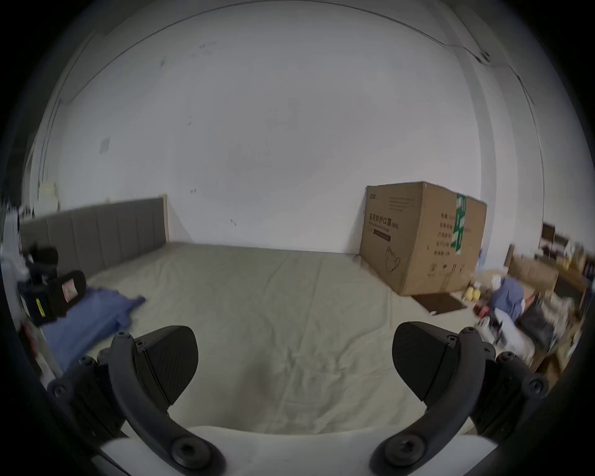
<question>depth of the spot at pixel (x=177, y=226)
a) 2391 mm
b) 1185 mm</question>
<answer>b)</answer>
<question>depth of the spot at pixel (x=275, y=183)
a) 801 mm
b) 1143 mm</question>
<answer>b)</answer>
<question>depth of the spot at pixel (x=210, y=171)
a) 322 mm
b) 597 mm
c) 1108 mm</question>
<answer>c)</answer>
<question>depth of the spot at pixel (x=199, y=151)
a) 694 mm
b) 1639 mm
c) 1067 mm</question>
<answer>c)</answer>
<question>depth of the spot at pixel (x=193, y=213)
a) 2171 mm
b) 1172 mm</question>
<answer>b)</answer>
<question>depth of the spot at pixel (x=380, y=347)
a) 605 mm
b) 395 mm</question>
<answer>b)</answer>
